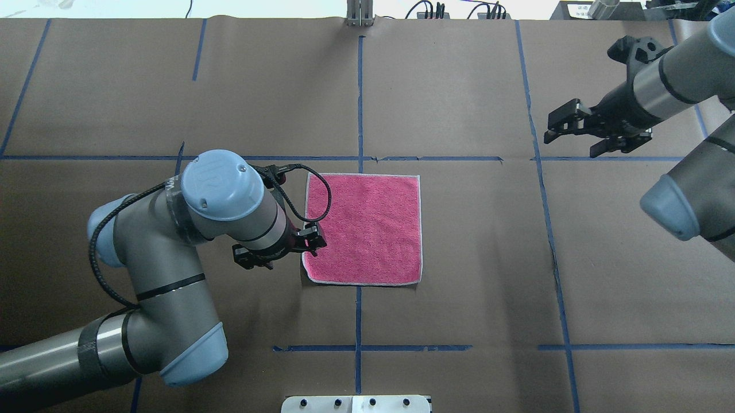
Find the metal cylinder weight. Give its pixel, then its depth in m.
(600, 10), 1.079 m
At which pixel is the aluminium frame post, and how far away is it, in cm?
(359, 12), 98.9 cm
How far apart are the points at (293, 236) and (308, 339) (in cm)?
26.2
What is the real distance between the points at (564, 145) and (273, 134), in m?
0.665
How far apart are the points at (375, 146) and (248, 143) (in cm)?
28.6
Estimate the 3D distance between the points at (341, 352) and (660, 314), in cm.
62.3
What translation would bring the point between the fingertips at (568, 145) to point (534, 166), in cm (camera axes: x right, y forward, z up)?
1.7, 18.6, -1.7
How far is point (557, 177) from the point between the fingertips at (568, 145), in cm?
19.4
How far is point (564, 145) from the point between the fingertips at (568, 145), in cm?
23.0
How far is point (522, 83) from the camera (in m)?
0.974
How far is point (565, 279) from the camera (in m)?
0.800
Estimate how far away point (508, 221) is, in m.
0.850
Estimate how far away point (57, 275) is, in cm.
79.5
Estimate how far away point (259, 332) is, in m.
0.763
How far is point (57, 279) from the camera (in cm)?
79.3
